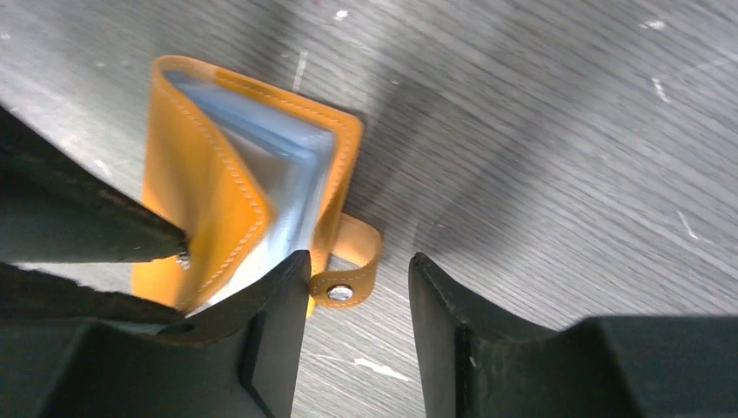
Please report the distance between the fingertips and the wallet at column 252, row 148. -> 5.8 cm.
